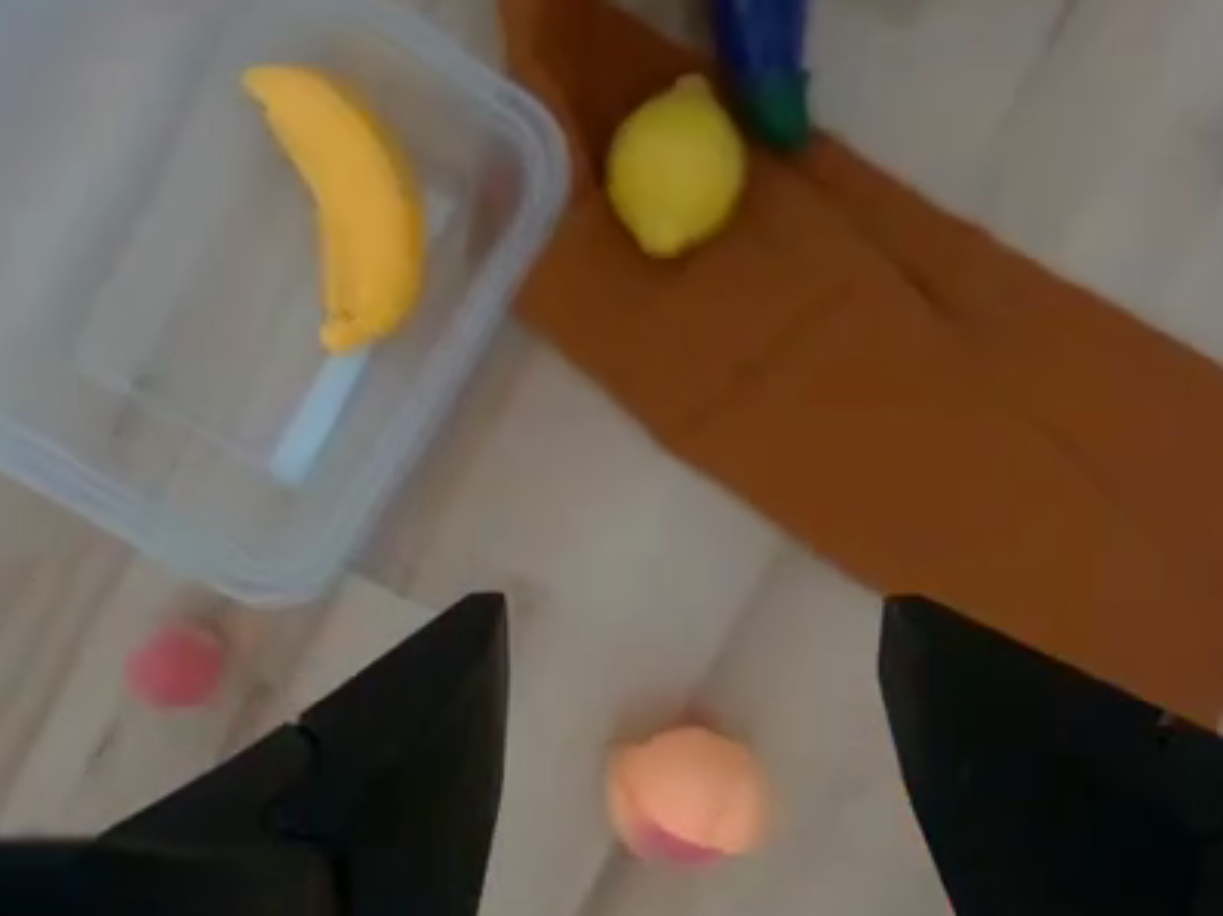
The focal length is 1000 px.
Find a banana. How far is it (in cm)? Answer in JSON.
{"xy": [351, 164], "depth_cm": 31.1}
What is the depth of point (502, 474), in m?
0.359
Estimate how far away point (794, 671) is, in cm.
37.9
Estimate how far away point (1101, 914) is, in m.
0.068
